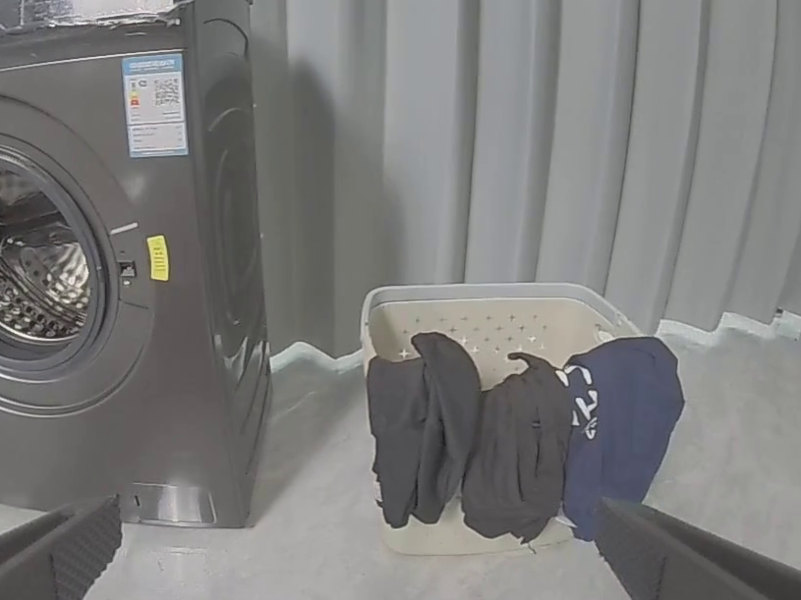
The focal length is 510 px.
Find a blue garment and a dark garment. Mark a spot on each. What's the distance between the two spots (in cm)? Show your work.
Blue garment: at (623, 387), depth: about 56.4 cm
Dark garment: at (427, 398), depth: about 55.9 cm
Offset in the image plane: about 24.7 cm
Depth offset = 56.4 - 55.9 = 0.5 cm
Total distance = sqrt(offset in the image plane^2 + depth offset^2) = sqrt(24.7^2 + 0.5^2) = 24.7 cm
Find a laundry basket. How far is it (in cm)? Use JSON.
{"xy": [557, 324], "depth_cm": 82.8}
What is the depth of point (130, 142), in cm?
54.0
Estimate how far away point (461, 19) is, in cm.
98.7
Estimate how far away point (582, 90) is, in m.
1.074
